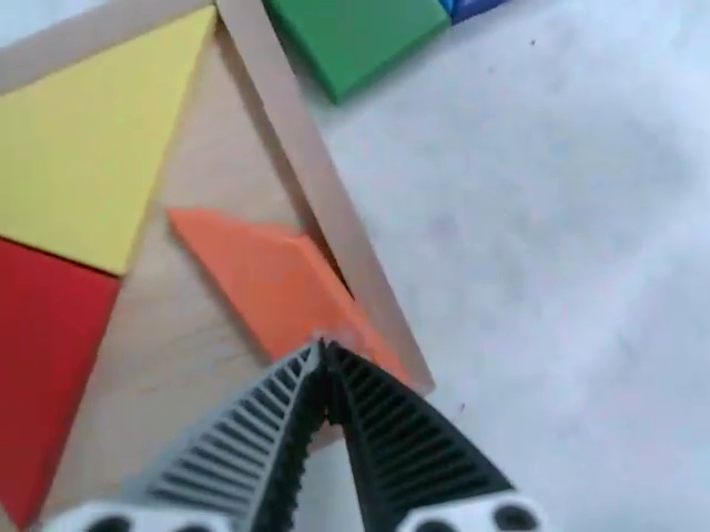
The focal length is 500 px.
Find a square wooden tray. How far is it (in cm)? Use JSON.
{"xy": [311, 167], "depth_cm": 12.5}
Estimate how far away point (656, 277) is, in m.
0.14
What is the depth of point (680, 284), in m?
0.14
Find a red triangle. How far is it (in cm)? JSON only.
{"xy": [44, 366], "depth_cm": 12.1}
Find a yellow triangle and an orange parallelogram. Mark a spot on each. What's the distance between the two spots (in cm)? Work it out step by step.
Yellow triangle: pixel (100, 144), depth ≈ 11.7 cm
Orange parallelogram: pixel (271, 288), depth ≈ 12.7 cm
Gap in the image plane ≈ 5.1 cm
Depth gap = 12.7 − 11.7 = 1.0 cm
Total distance = √(gap in the image plane² + depth gap²) = √(5.1² + 1.0²) = 5.2 cm
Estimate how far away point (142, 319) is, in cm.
12.6
